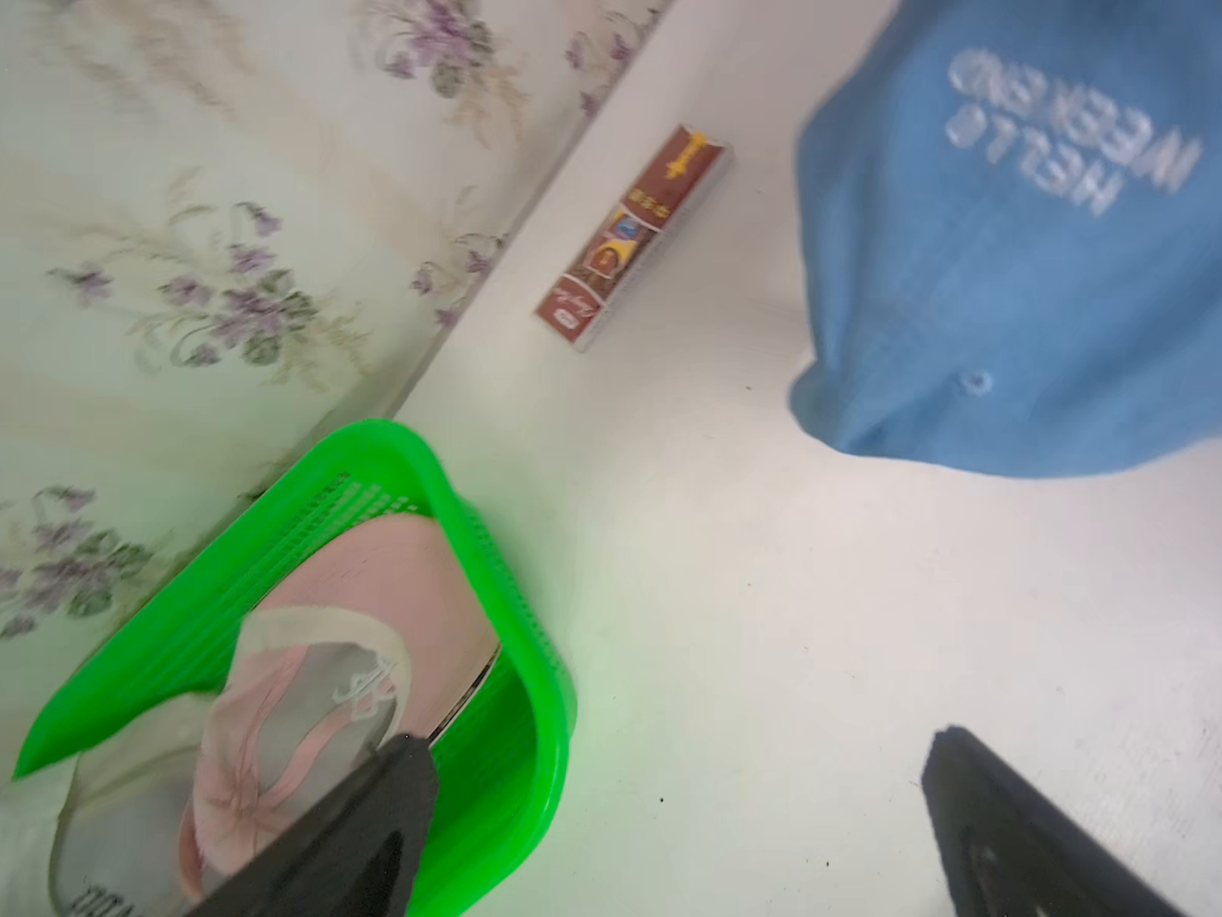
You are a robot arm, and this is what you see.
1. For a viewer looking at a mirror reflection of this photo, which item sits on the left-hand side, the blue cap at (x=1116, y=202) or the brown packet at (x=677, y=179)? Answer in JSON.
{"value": "the blue cap"}
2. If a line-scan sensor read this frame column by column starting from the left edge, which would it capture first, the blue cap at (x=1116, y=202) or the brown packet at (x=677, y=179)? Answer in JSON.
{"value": "the brown packet"}
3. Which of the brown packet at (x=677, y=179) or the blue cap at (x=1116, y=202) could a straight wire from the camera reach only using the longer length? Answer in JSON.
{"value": "the brown packet"}
